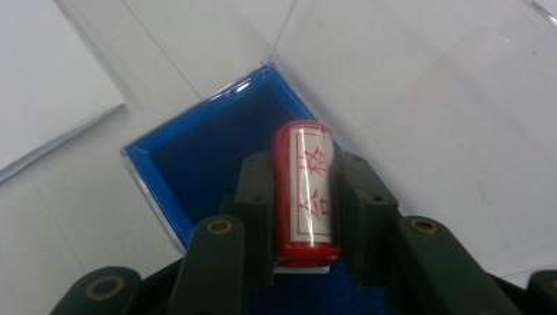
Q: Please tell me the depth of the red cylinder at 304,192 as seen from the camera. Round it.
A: Approx. 9 cm.
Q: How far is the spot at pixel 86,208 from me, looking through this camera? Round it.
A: Approx. 15 cm.
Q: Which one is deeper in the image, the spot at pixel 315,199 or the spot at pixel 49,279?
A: The spot at pixel 49,279.
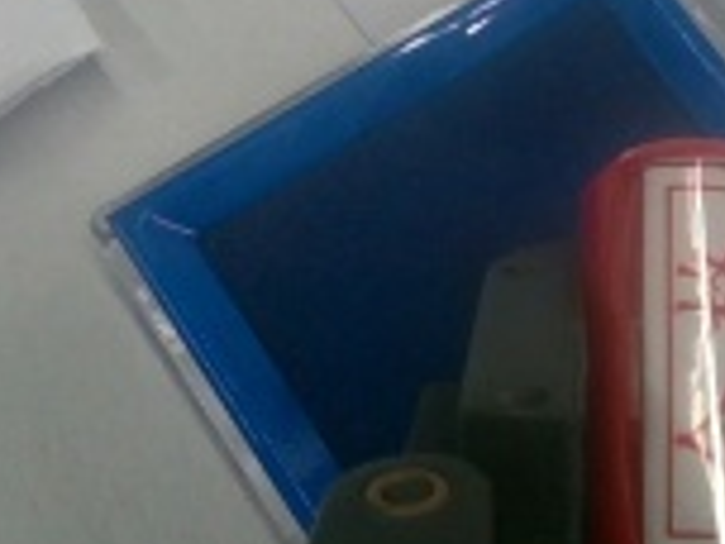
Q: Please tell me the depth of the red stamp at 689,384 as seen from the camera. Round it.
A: Approx. 9 cm.
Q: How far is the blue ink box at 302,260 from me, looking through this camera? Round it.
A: Approx. 14 cm.
